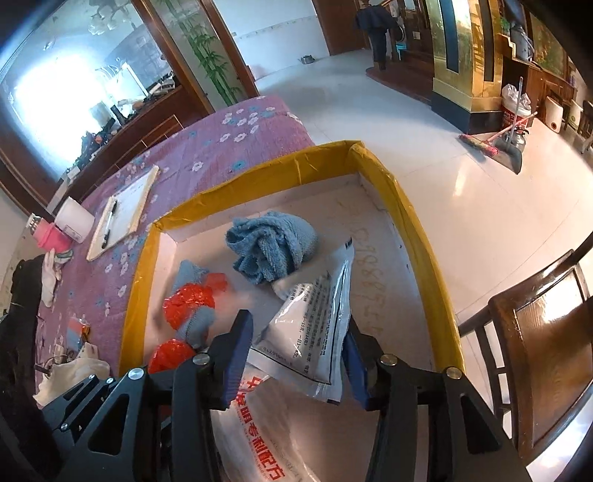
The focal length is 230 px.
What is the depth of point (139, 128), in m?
0.786
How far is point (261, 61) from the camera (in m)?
2.762
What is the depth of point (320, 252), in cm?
16.8
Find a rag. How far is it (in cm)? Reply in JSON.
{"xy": [272, 245], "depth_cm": 14.5}
